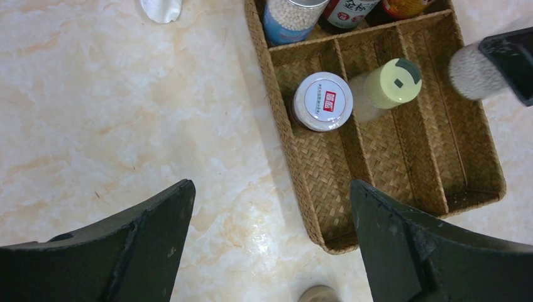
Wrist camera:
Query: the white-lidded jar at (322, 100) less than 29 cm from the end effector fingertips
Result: yes
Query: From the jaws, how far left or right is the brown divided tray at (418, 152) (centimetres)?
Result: right: 19.6
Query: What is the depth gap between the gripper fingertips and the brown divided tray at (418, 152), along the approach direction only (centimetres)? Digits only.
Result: 14.9
